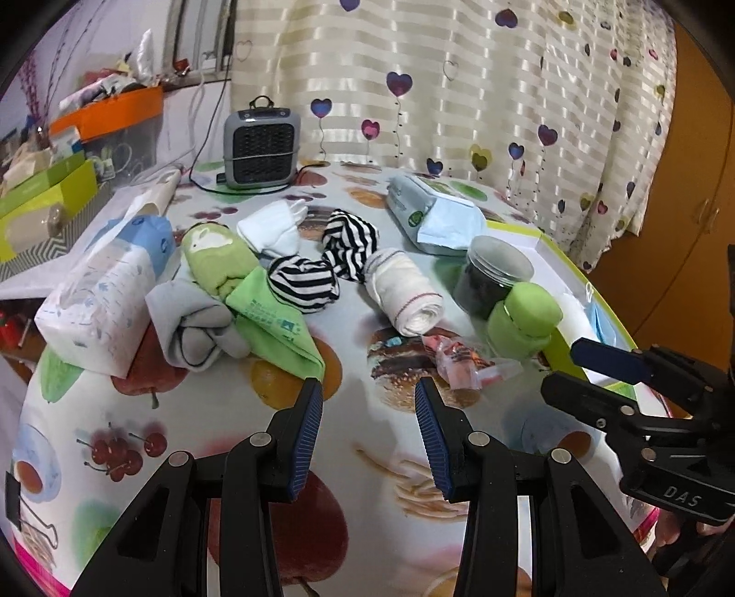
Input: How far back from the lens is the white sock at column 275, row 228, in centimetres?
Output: Its depth is about 25.1 cm.
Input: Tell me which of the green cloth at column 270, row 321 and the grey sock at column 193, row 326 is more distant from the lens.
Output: The green cloth, I'd say.
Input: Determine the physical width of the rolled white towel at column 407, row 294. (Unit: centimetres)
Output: 4.4 cm, roughly.
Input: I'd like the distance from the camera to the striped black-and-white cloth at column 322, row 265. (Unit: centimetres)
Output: 23.3 cm.
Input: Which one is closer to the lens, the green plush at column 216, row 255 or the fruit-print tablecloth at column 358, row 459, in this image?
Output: That's the fruit-print tablecloth.
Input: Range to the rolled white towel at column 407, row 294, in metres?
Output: Close to 0.209 m.
